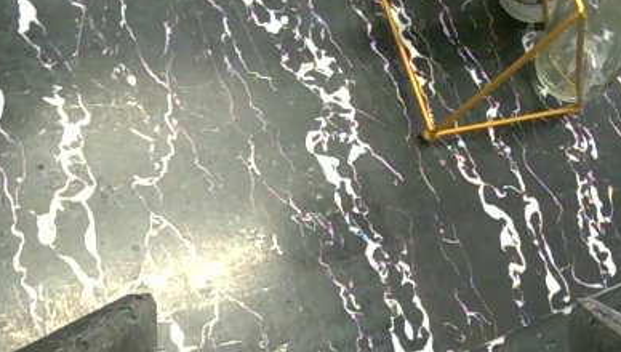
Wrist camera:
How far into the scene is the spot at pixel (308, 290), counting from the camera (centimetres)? Looks like 52.7 centimetres.
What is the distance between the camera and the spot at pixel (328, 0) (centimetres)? The spot at pixel (328, 0) sits about 63.9 centimetres away.
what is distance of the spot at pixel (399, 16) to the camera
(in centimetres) I'd say 66.4 centimetres.
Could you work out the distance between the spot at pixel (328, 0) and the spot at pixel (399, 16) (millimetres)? That's roughly 72 millimetres.
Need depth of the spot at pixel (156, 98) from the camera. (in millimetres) It's roughly 539 millimetres from the lens.
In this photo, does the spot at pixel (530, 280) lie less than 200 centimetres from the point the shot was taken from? yes
